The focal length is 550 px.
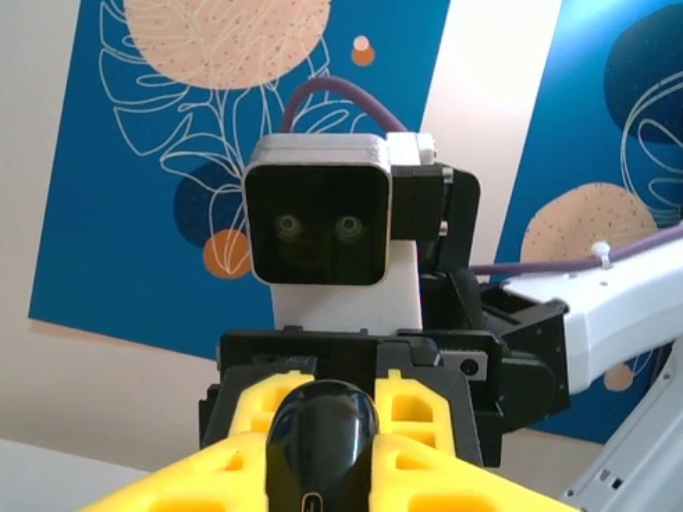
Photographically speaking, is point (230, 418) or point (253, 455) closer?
point (253, 455)

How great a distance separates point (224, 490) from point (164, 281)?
616 millimetres

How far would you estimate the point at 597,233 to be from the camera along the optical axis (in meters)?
0.671

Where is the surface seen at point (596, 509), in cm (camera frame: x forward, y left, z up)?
(36.0, -16.5, -16.5)

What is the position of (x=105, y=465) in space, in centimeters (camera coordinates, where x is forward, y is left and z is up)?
(60.2, 26.9, -23.8)

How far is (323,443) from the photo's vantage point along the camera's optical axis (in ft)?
0.283

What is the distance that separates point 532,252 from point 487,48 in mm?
245

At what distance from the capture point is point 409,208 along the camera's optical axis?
16.0 centimetres

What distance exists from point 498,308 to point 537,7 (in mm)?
478

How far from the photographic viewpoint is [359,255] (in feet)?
0.543

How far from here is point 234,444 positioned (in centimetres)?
8.3

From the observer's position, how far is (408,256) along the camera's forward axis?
0.176 meters

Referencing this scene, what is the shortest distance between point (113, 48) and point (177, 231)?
225mm

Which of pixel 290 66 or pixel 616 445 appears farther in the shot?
pixel 290 66

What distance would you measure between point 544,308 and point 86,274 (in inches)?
21.60

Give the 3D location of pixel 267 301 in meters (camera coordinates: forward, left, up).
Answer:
(0.658, 0.090, -0.055)

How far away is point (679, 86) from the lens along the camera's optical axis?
0.658m

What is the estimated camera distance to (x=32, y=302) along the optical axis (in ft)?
2.129

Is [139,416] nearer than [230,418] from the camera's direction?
No

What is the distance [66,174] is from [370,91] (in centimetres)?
37.5

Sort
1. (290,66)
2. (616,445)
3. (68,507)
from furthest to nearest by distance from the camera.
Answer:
(290,66), (68,507), (616,445)

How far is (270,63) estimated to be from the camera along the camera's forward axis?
0.632m

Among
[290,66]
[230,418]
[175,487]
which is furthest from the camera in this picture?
[290,66]
